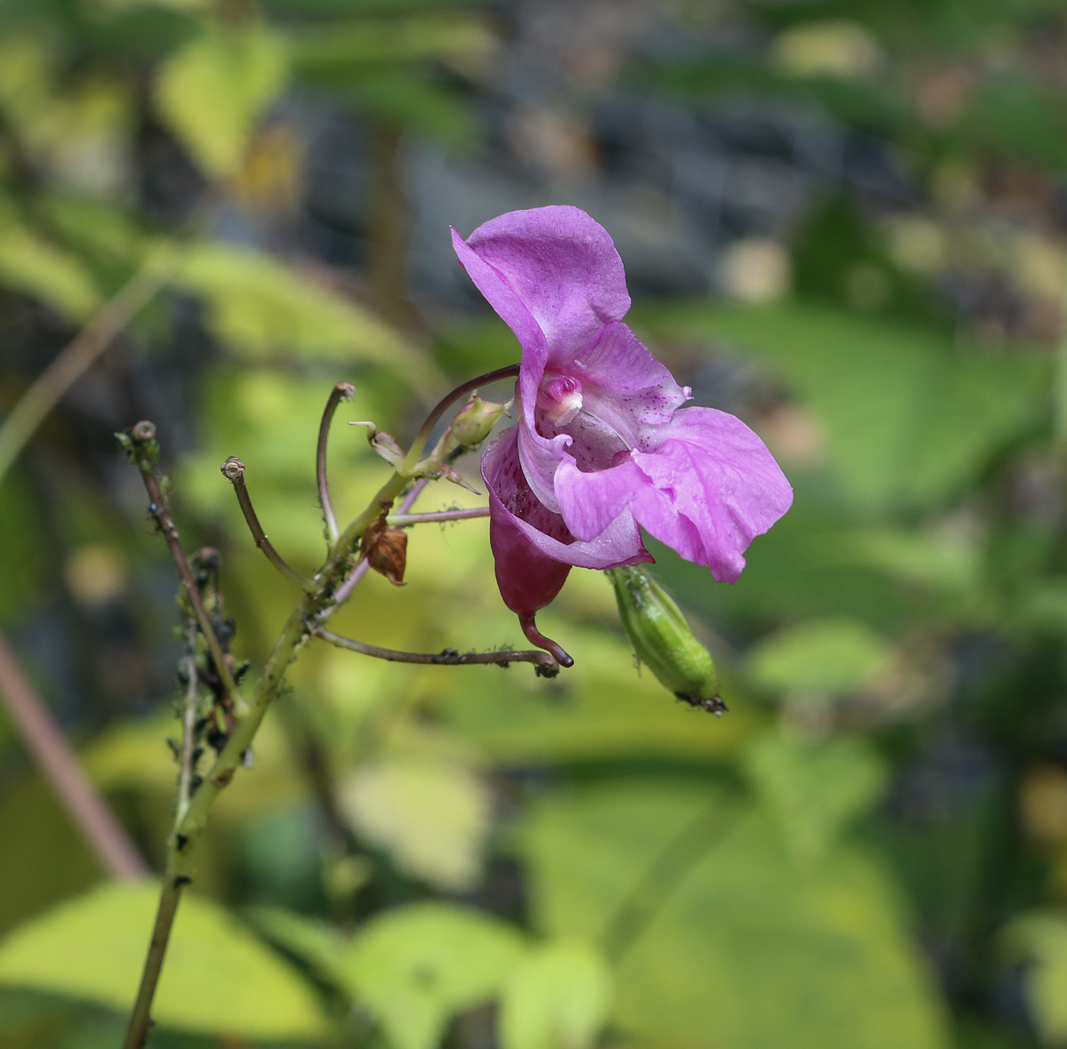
Can you tell how far the pink flower at pixel column 600, row 425 is from the camera?
15.5 cm.
If you stretched a string from the green seed pod at pixel column 664, row 639 straight to the green stem segment at pixel column 447, row 654, how long would it be?
2.0 cm.
What's the depth to the green seed pod at pixel column 664, row 639?
14.8 cm.
